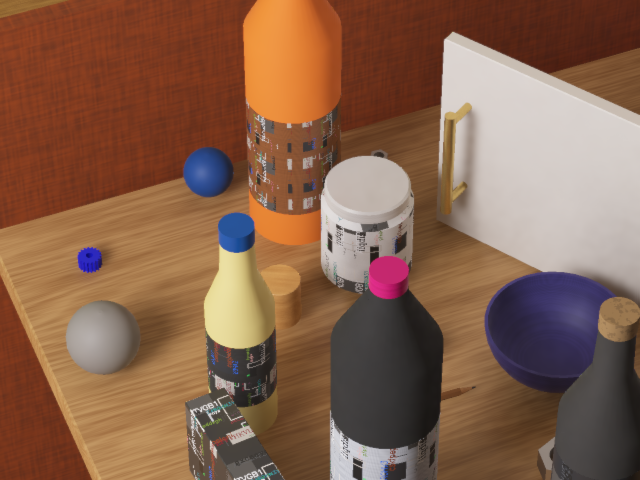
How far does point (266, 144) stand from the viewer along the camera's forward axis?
210.4 cm

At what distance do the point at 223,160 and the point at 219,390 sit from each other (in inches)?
13.42

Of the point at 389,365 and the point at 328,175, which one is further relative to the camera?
the point at 328,175

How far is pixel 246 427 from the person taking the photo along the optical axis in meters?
1.903

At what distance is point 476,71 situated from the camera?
6.714 feet

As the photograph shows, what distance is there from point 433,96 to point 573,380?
1.884ft

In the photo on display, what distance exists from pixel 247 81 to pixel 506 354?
340 millimetres

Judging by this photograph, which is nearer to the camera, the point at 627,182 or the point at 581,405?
the point at 581,405

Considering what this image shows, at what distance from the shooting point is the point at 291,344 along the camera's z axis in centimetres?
209.3

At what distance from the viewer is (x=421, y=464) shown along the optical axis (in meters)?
1.832

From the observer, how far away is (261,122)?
6.854 feet

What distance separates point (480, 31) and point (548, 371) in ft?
1.699

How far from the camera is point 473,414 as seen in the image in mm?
2033

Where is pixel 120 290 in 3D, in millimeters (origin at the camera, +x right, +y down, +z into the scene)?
(-186, 47, 2143)

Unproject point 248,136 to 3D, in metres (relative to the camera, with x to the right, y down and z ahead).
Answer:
(-0.066, -0.096, 2.127)

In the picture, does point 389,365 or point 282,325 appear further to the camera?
point 282,325

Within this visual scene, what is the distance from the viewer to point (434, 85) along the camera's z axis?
2479 millimetres
